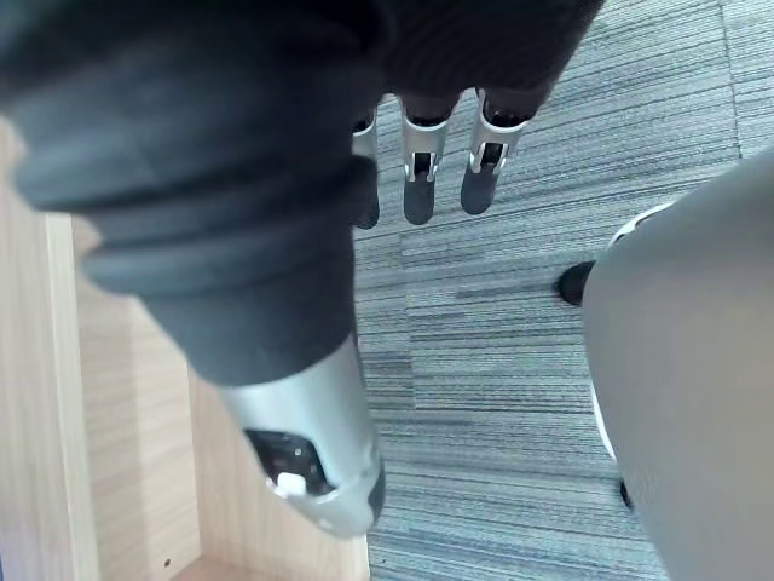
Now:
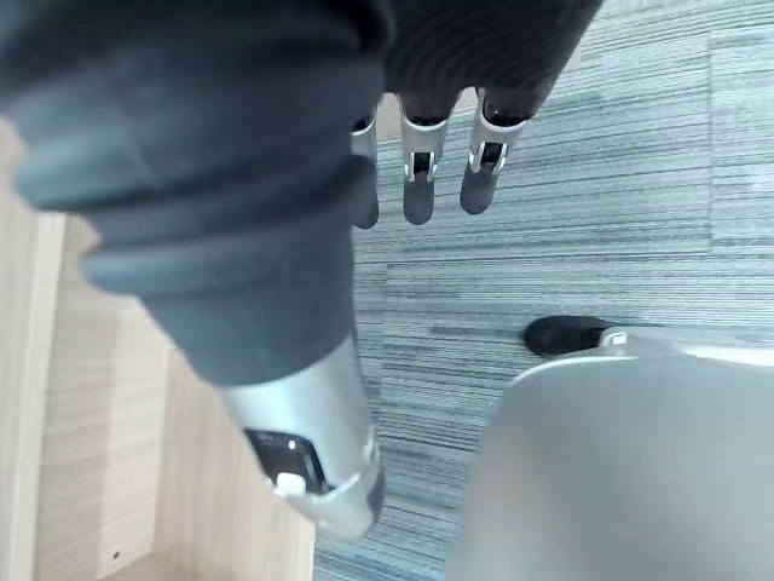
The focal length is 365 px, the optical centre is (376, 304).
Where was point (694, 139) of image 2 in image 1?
[711, 58]
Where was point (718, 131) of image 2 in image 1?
[735, 45]
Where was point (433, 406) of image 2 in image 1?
[469, 371]
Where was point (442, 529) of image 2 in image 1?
[494, 492]
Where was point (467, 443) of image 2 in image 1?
[509, 404]
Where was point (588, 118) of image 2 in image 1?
[597, 49]
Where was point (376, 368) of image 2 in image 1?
[404, 342]
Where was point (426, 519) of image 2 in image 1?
[476, 485]
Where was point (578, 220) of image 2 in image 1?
[599, 159]
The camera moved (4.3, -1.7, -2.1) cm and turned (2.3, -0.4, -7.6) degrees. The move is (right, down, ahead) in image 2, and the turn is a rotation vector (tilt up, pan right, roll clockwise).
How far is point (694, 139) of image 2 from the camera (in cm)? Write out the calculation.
Match in image 1: (711, 58)
Lens distortion: too large to triangulate
Estimated depth: about 49.7 cm
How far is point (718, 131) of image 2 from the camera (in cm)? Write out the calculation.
Match in image 1: (735, 45)
Lens distortion: too large to triangulate
Estimated depth: about 48.4 cm
